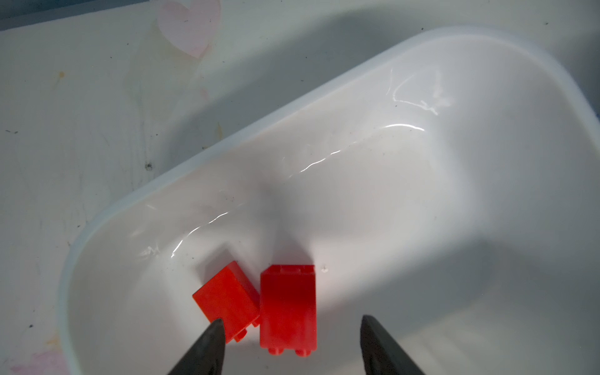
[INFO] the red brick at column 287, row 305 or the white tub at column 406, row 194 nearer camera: the red brick
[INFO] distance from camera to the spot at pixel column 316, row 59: 6.3 in
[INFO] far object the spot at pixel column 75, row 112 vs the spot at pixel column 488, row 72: the spot at pixel column 75, row 112
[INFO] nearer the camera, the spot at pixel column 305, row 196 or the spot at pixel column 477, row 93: the spot at pixel column 477, row 93
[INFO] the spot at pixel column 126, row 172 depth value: 6.6 in
